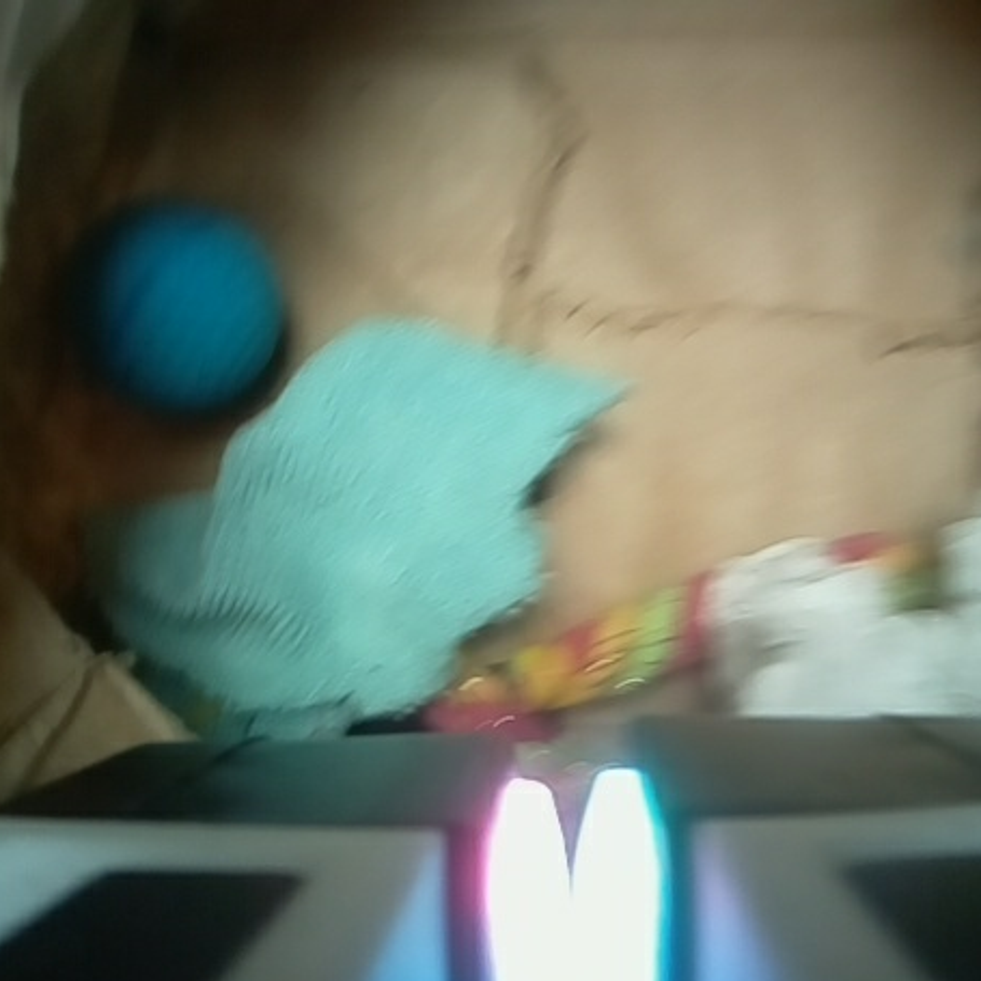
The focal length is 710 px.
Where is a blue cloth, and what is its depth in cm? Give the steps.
Pixel: (415, 484)
Endpoints: (173, 679), (572, 373)
Size in pixels = √((572 − 173)² + (679 − 373)²) = 503 px
Physical size ≈ 10.4 cm
Depth = focal length × physical size / size in pixels = 710 × 10.4 / 503 = 14.7 cm
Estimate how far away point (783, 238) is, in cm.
14.4
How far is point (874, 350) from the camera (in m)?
0.143
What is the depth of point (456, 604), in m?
0.143
